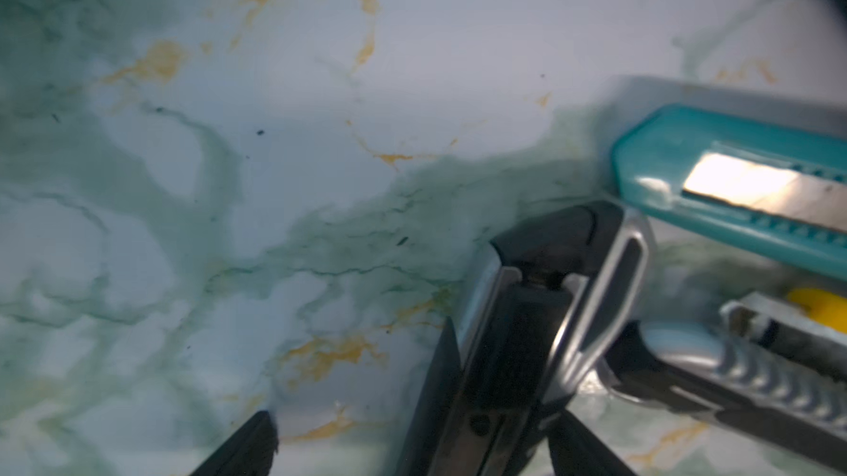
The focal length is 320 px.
[INFO] EE-frame delta to the teal knife at (724, 177) (millimeters; count left and up and forward as positive): [-74, 68, 11]
[INFO] left-right and up-down from the tool axis to the black-and-silver art knife at (501, 355) (millimeters; count left and up as positive): [-22, 35]
